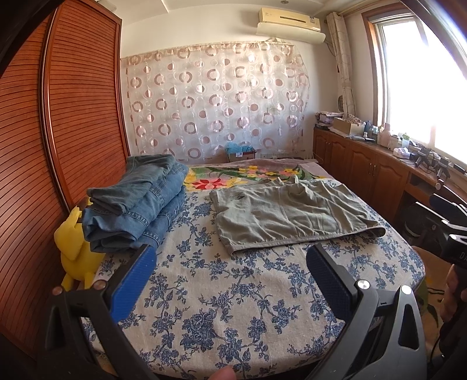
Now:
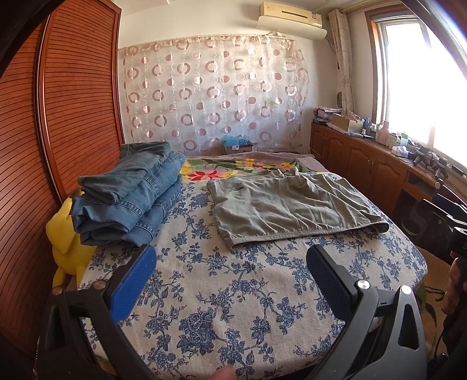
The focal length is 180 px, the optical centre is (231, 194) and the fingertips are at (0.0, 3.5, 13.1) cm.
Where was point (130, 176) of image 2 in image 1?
[136, 188]
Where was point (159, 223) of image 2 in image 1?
[164, 232]
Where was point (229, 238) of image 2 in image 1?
[229, 245]
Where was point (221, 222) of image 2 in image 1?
[222, 230]
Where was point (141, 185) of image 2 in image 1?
[146, 196]
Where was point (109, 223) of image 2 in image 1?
[117, 232]
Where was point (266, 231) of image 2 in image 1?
[265, 238]
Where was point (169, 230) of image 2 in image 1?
[174, 238]
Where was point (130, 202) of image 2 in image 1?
[137, 212]
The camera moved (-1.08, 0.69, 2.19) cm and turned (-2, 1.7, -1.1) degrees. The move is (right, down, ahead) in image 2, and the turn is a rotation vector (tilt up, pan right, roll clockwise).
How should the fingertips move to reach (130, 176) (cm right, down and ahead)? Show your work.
In image 1: (136, 188)
Lens distortion: too large to triangulate
Depth by eye ≈ 28.2 cm
Right of the camera ≈ -18.1 cm
Down from the camera ≈ -3.1 cm
Offset = (right, down, depth) - fingertips = (-18.1, -3.1, 28.2) - (0.0, 3.5, 13.1) = (-18.1, -6.6, 15.1) cm
If I closed now, would that point be between the fingertips? no
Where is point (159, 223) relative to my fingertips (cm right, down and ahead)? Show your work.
In image 1: (164, 232)
Lens distortion: small
With the camera's turn undone = (164, 232) rotated by (2, -1.7, 1.1) degrees = (158, 225)
Disparity in y = 225 - 223 = 2 px, too small to triangulate
Depth by eye ≈ 32.4 cm
Right of the camera ≈ -14.0 cm
Down from the camera ≈ 5.7 cm
Offset = (right, down, depth) - fingertips = (-14.0, 5.7, 32.4) - (0.0, 3.5, 13.1) = (-14.0, 2.2, 19.3) cm
If I closed now, would that point be between the fingertips? no
